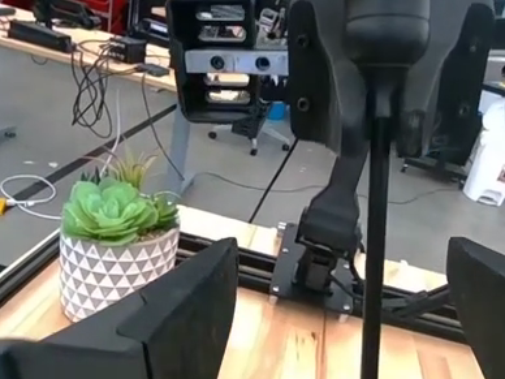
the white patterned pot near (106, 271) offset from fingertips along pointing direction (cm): 30.1
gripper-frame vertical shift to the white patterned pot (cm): down: 18.8
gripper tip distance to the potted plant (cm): 39.5
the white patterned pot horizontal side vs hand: left
